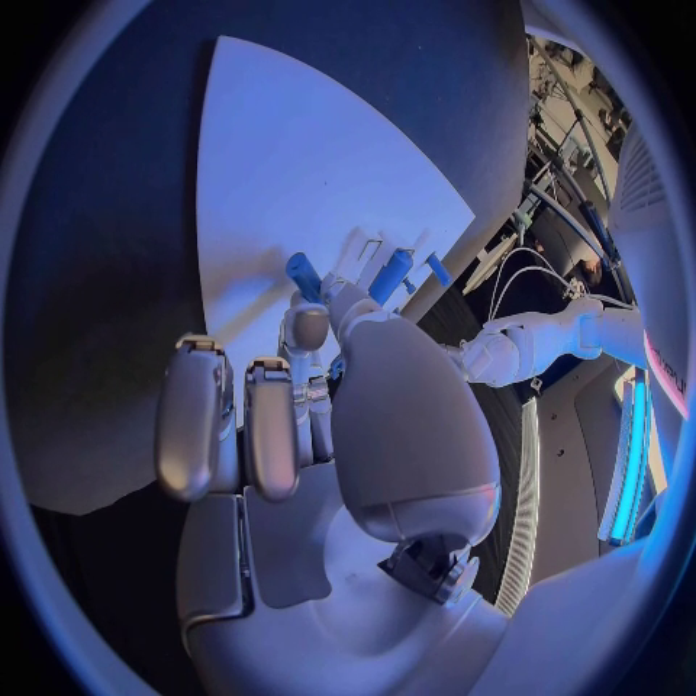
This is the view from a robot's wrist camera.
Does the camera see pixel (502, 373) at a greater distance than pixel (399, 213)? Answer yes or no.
Yes.
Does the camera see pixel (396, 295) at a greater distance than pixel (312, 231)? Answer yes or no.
Yes.
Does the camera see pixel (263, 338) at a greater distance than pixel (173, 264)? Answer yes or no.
Yes.
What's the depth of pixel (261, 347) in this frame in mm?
179 mm.
